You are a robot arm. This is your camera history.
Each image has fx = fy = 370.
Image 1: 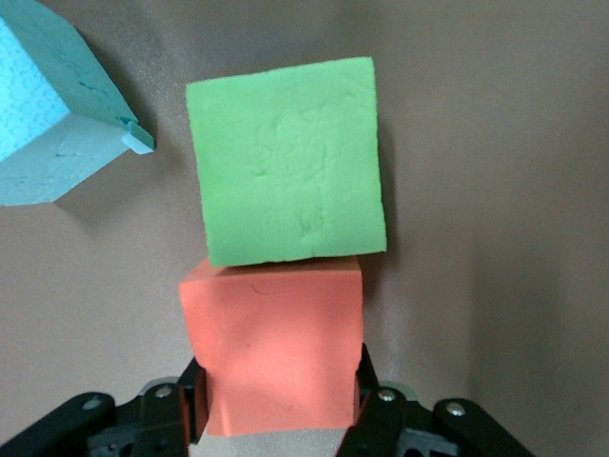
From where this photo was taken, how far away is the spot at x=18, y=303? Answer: ~7.3 inches
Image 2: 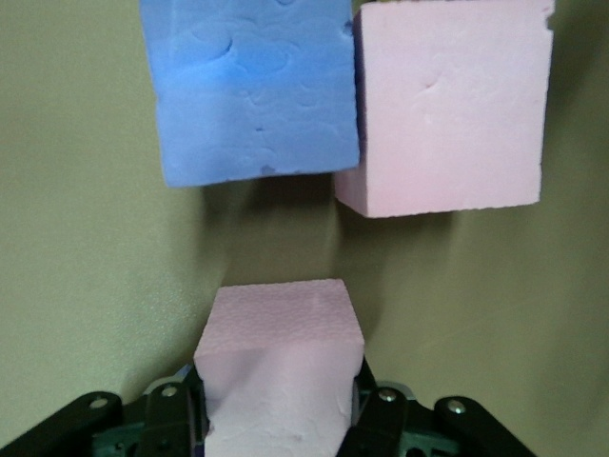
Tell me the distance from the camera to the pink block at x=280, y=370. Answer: ~4.9 inches
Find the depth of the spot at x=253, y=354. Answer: ~4.8 inches
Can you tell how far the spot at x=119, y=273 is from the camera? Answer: ~6.8 inches
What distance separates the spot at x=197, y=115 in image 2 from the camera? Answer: ~4.3 inches
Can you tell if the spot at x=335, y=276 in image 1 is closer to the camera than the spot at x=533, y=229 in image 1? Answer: yes
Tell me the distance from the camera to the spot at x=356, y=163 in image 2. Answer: ~4.5 inches
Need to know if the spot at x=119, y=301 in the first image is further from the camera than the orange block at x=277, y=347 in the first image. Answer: yes
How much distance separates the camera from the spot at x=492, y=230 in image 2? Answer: ~7.4 inches
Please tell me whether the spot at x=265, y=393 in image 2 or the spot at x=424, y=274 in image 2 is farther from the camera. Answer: the spot at x=424, y=274 in image 2
